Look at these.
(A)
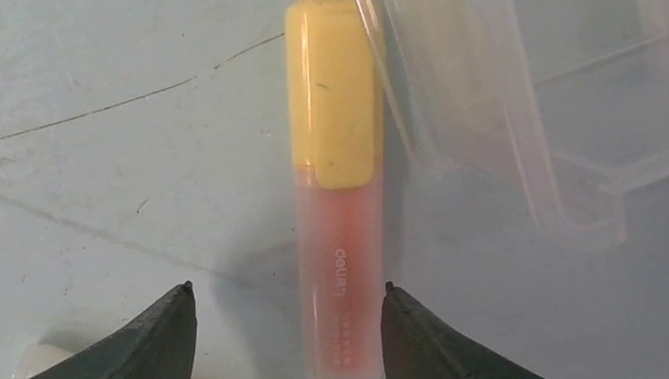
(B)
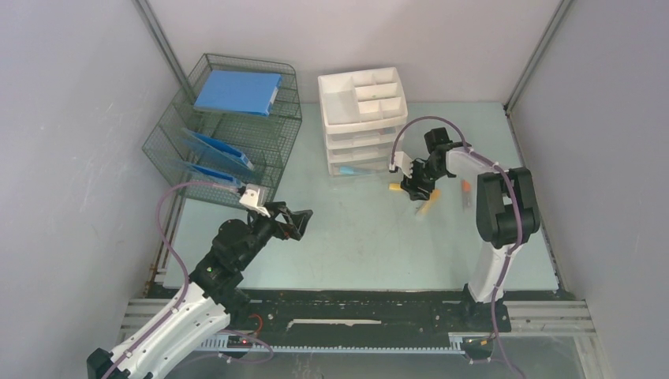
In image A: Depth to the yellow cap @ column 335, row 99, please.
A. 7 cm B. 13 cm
B. 13 cm

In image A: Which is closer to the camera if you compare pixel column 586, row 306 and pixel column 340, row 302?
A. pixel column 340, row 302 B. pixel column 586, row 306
A. pixel column 340, row 302

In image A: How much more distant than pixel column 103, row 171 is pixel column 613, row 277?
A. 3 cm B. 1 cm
A. 3 cm

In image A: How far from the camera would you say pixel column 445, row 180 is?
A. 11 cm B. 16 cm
B. 16 cm

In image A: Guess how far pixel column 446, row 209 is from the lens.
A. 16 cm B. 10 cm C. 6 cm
A. 16 cm

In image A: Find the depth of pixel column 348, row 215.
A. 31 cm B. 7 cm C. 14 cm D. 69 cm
C. 14 cm

